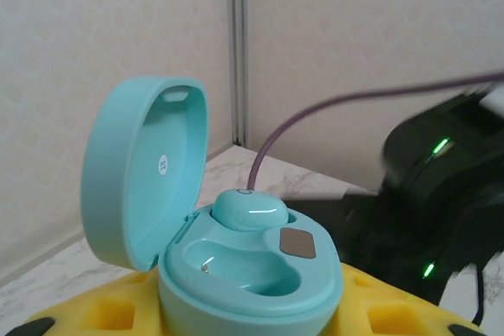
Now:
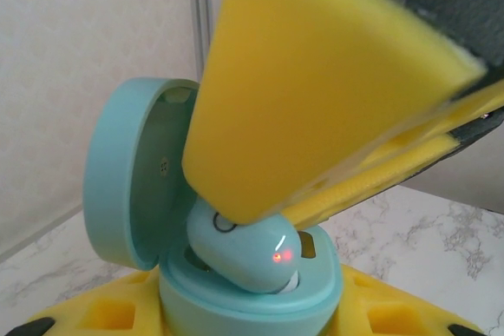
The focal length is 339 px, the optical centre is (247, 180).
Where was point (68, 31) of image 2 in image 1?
[121, 55]
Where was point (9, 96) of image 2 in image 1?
[68, 112]
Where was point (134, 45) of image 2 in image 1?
[175, 67]
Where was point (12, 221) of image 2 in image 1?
[61, 221]
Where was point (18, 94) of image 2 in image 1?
[75, 109]
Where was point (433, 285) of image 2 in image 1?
[448, 306]
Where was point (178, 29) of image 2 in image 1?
[215, 52]
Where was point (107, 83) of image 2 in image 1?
hidden
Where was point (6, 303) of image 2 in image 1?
[55, 293]
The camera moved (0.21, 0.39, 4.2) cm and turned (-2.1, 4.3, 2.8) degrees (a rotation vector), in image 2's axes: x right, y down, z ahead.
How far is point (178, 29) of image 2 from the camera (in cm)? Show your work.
In image 1: (215, 52)
Lens distortion: small
With the camera's turn undone = (215, 52) rotated by (2.1, -4.3, -2.8) degrees = (182, 39)
Disparity in y = 39 - 29 = 10 px
Pixels from centre = 39 - 180 = -141 px
Depth = (focal length × move down - pixels from centre × move ahead) / disparity = (339 × 0.39 - (-141) × 4.2) / 10 = (132.21 - (-592.2)) / 10 = 724.41 / 10 = 72.4 cm
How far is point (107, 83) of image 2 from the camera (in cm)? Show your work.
In image 1: hidden, so can't triangulate
Estimated depth ≈ 60.4 cm
